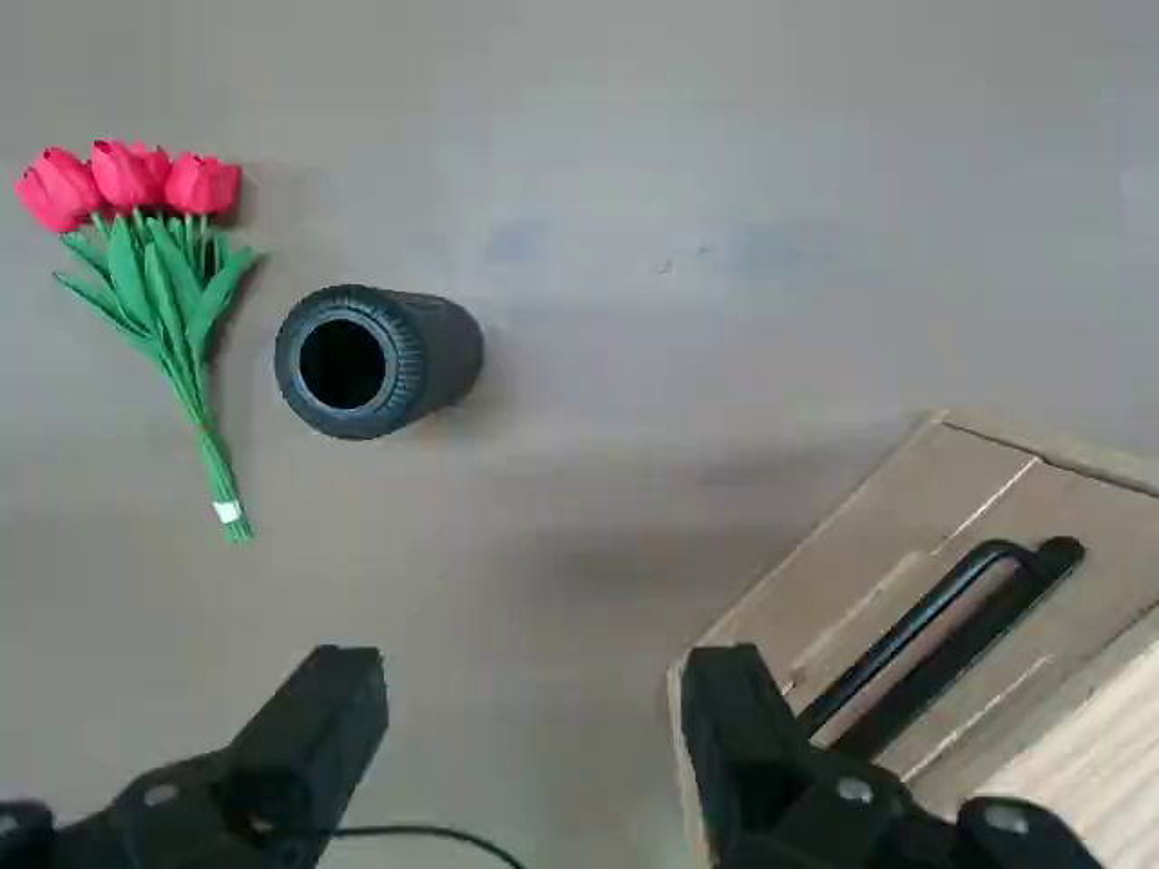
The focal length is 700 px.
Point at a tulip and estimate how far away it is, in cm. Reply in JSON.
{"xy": [203, 181], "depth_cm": 53.6}
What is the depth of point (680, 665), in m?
0.629
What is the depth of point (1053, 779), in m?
0.294
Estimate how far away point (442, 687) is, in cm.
66.1
